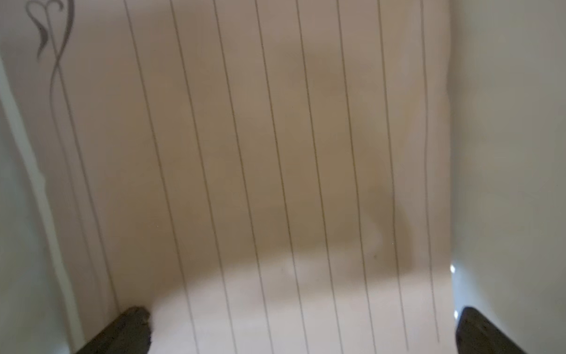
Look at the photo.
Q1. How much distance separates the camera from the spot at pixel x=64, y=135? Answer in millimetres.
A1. 103 millimetres.

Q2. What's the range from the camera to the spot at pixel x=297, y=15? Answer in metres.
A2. I'd estimate 0.099 metres.

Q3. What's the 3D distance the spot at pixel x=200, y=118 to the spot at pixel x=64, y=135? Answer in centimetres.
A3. Around 4.3 centimetres, point to point.

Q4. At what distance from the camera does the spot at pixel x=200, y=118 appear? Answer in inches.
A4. The spot at pixel x=200, y=118 sits about 4.1 inches away.

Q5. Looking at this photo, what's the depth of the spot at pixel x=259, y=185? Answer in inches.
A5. It's about 4.4 inches away.

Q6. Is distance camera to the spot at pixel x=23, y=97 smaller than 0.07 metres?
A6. Nope.

